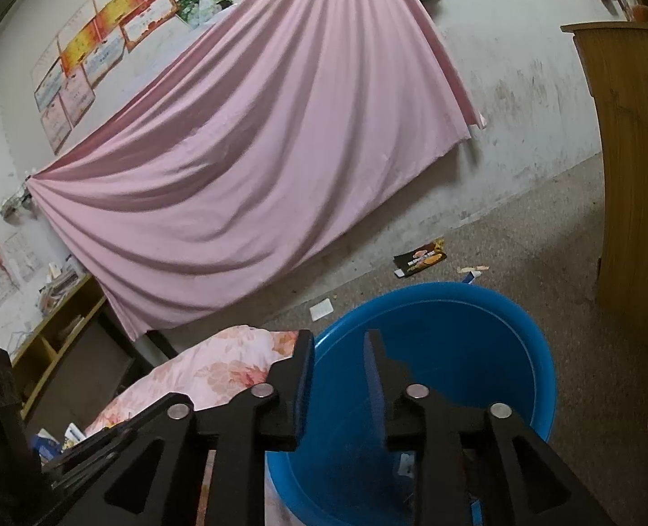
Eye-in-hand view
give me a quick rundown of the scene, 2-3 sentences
A gripper is held over a round plastic bin in a room with scuffed pale walls. A large cloth hangs along the wall, with rows of paper sheets stuck up above it. A few bits of litter, including a dark packet, lie on the grey floor, and there's a wooden piece of furniture on the right.

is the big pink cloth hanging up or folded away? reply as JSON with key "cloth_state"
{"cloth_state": "hanging"}

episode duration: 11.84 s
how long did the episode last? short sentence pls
The episode lasted 11.84 s.

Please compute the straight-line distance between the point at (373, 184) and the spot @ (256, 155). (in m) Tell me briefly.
I'd say 0.421 meters.

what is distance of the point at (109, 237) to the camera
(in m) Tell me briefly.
Estimated at 0.911 meters.

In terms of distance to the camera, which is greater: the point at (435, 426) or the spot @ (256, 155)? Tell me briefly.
I think the spot @ (256, 155).

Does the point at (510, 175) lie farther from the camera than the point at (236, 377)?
Yes

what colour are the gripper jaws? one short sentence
The gripper jaws are black.

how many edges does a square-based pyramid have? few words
Eight edges

